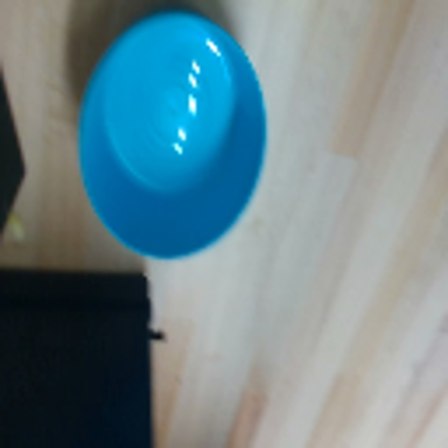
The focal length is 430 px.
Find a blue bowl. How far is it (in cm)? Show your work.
Location: (173, 124)
Edges: (82, 134), (264, 134)
Apparent size = 264 - 82 = 182 px
Physical size ~ 12.0 cm
Distance = focal length * physical size / apparent size = 430 * 12.0 / 182 = 28.4 cm
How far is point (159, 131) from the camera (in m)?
0.31
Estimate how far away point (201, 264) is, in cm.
37.4
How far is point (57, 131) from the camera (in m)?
0.30
